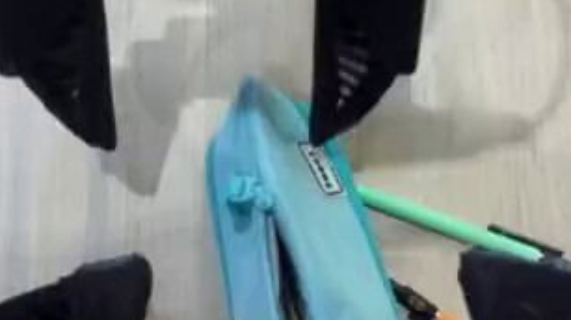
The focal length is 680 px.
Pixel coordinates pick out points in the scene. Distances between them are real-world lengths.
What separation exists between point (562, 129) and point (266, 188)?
0.20m

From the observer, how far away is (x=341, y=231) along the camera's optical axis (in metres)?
0.33

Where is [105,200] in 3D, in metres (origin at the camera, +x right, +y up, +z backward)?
(-0.106, -0.024, -0.402)

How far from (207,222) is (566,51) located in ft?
0.78

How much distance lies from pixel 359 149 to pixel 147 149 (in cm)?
12.6

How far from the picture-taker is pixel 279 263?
11.66 inches

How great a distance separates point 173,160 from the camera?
40.6 cm

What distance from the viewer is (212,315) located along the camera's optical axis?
0.38 meters

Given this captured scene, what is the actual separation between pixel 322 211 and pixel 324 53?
7.9 centimetres

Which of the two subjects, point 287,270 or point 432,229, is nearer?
point 287,270

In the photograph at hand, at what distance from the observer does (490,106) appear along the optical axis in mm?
403

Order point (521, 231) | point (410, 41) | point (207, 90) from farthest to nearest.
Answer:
point (207, 90) > point (521, 231) > point (410, 41)

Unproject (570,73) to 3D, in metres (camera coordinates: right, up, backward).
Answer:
(0.169, 0.051, -0.405)

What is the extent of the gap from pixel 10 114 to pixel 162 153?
9.7cm

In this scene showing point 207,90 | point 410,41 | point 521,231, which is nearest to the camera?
point 410,41

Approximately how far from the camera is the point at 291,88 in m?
0.41

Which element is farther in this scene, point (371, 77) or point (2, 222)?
point (2, 222)

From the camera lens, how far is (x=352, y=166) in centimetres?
39.9

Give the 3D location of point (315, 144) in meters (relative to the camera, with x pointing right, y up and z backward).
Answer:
(0.015, 0.007, -0.336)

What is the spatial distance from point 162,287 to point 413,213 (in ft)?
0.49

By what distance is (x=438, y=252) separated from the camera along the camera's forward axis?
383 mm

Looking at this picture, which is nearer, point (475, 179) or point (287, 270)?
point (287, 270)

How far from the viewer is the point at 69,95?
0.30 m
